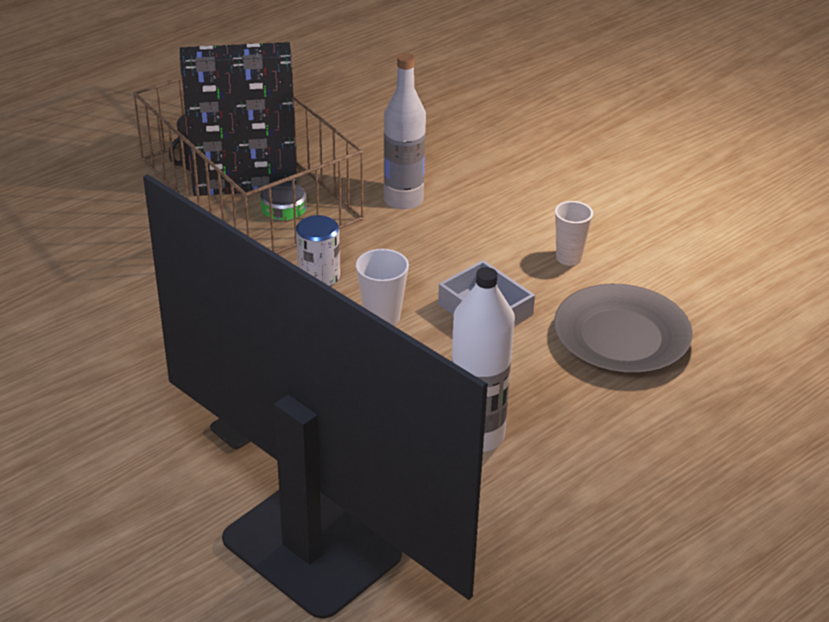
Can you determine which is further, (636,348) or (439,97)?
(439,97)

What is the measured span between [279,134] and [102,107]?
50.8 cm

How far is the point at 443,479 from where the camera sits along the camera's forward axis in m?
1.643

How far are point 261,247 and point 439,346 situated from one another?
676 millimetres

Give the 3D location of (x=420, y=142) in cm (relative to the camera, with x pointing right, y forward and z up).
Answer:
(1.0, 253.9, 30.7)

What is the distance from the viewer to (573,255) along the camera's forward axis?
2.474 meters

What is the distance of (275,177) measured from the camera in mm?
2634

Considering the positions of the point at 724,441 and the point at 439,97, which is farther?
the point at 439,97

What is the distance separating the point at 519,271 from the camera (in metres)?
2.474

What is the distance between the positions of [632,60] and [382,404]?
1.646 meters

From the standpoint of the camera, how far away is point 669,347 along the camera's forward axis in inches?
90.75

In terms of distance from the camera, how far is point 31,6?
3220 millimetres

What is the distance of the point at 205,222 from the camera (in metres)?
1.749

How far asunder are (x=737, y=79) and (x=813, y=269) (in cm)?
67.6

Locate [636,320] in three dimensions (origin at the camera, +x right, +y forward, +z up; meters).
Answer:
(0.379, 2.369, -0.015)

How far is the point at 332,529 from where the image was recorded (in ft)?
6.504

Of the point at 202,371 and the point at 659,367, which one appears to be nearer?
the point at 202,371

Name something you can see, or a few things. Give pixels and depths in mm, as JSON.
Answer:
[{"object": "can", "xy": [283, 201], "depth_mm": 2568}, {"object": "bottle", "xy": [404, 141], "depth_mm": 2521}]
